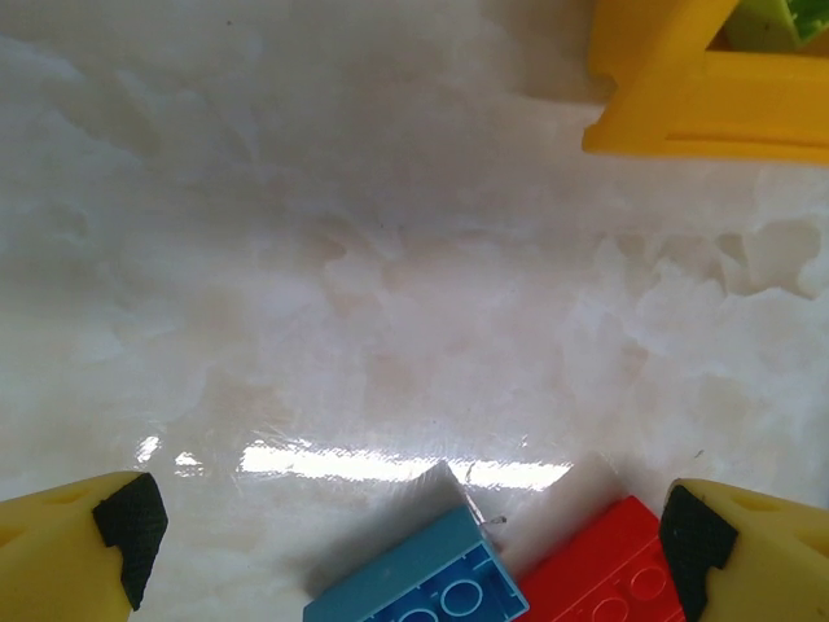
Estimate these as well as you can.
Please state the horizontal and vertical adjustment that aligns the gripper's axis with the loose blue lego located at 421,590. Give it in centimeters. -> 0.4 cm right, 7.1 cm down
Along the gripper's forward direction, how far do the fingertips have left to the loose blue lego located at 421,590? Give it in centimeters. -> approx. 3.2 cm
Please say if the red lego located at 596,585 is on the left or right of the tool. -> right
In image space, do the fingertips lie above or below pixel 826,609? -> above
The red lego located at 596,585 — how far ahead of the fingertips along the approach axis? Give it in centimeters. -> approx. 3.7 cm
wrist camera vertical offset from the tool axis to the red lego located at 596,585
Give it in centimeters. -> 7.5 cm down
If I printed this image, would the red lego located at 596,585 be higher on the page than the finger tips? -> no
